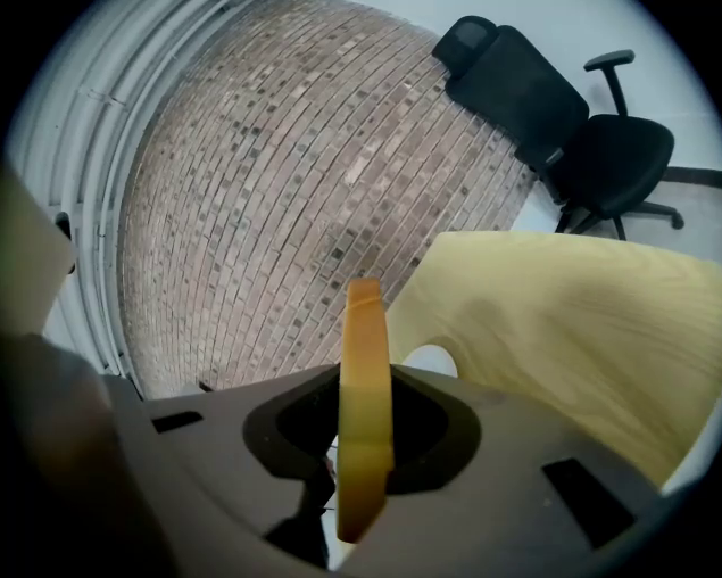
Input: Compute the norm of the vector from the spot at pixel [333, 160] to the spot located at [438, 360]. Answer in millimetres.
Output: 743 mm
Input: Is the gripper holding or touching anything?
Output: I can't see it clearly holding anything; only an orange-yellow piece, which may be part of the gripper itself, shows at its centre.
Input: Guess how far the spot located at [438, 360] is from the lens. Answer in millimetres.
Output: 263 mm
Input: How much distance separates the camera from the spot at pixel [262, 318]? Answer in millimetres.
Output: 800 mm
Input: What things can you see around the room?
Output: Black office chair, brick wall, pale wooden tabletop, white pipes
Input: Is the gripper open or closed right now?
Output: Closed, or nearly so
